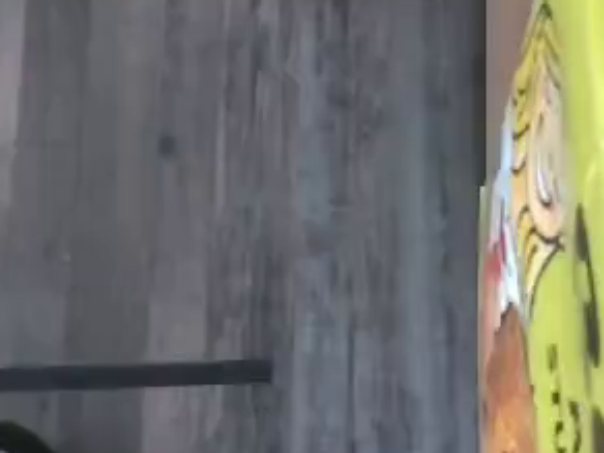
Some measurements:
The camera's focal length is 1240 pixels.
what is distance of the spot at (280, 402) to the camera
Reply in plain English. Answer: I'd say 1038 mm.
what is distance of the spot at (228, 44) to the camera
Reply in plain English. Answer: I'd say 1127 mm.
what is distance of the spot at (253, 300) to the camera
Reply in plain English. Answer: I'd say 1062 mm.
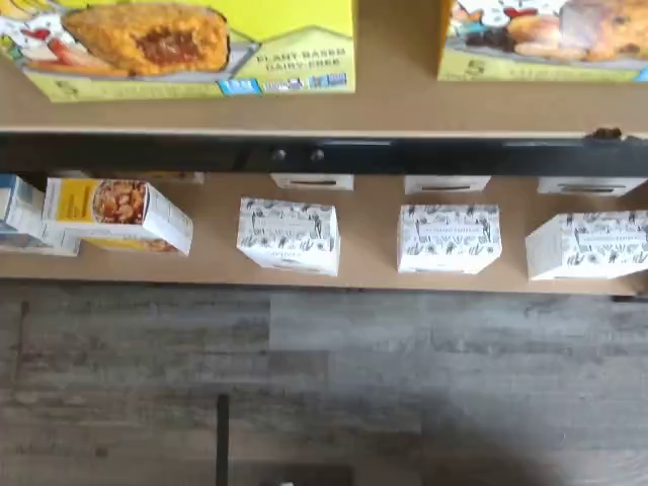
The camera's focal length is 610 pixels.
what is distance of the spot at (159, 186) to the camera
Reply in plain English. Answer: I'd say 1002 mm.
what is distance of the spot at (125, 328) to the camera
Reply in plain English. Answer: I'd say 1039 mm.
what is distance of the spot at (534, 385) to the camera
Reply in plain English. Answer: I'd say 973 mm.
